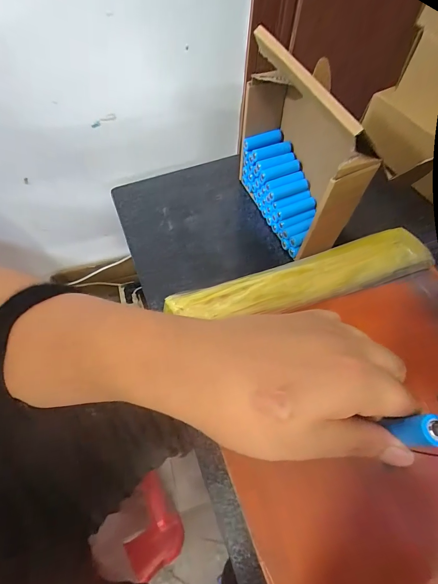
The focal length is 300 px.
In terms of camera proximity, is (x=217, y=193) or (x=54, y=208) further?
(x=54, y=208)

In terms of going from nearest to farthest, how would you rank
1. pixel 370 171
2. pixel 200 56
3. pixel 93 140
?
pixel 370 171 < pixel 200 56 < pixel 93 140

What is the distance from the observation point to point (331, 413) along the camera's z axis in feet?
0.463

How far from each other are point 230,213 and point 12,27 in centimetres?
31.3

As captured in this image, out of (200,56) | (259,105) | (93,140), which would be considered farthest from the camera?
(93,140)

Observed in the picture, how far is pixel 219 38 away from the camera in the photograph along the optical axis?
0.529 m

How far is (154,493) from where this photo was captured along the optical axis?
2.370 feet

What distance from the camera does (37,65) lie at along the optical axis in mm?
388

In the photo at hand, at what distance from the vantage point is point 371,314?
9.02 inches

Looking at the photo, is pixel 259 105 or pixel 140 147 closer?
pixel 259 105

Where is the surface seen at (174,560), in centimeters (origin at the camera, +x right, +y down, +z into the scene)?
(-11.4, 68.3, 76.6)

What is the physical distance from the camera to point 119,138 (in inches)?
25.02

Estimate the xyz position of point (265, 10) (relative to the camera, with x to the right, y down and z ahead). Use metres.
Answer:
(0.077, -0.468, 0.501)

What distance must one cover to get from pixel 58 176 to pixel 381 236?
0.650m

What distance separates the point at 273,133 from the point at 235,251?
0.155 metres

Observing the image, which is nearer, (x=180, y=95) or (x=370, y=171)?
(x=370, y=171)

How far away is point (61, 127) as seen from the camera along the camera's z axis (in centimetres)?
54.0

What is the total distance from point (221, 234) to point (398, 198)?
0.831ft

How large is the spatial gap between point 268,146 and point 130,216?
19.9cm

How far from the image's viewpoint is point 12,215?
2.327ft

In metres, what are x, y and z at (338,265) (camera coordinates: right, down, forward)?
(0.093, -0.021, 0.233)

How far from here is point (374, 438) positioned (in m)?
0.154

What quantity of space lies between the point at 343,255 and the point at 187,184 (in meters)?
0.270
